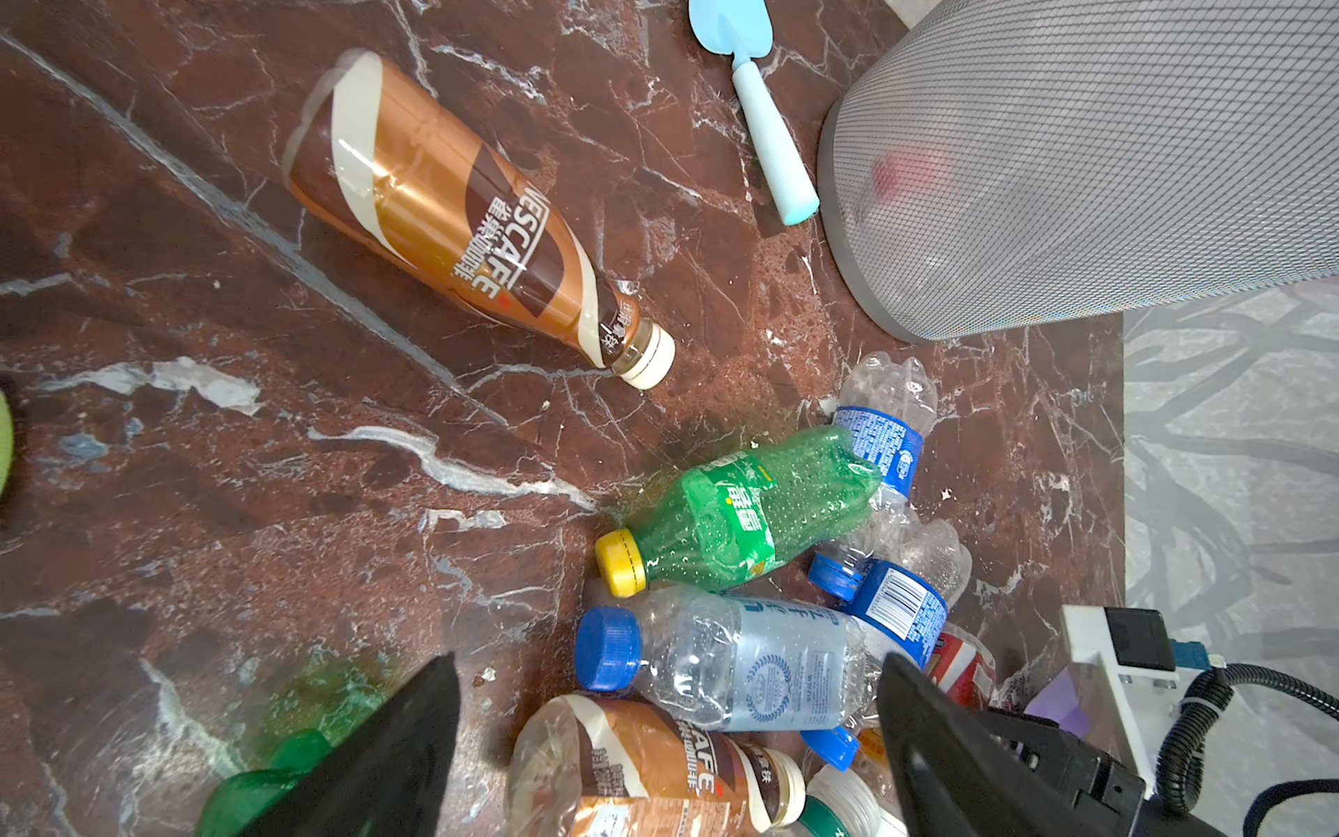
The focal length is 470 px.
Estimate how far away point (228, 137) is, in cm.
18.5
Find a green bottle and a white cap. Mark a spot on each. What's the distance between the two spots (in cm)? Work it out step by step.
Green bottle: at (778, 498), depth ≈ 23.6 cm
White cap: at (653, 364), depth ≈ 23.9 cm
Gap across the image ≈ 8.9 cm
Depth gap = 23.9 − 23.6 = 0.3 cm
Straight-line distance = √(gap across the image² + depth gap²) = √(8.9² + 0.3²) = 8.9 cm
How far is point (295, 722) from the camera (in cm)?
17.9
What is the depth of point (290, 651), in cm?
18.1
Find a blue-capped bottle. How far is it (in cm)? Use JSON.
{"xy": [741, 664], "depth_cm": 22.0}
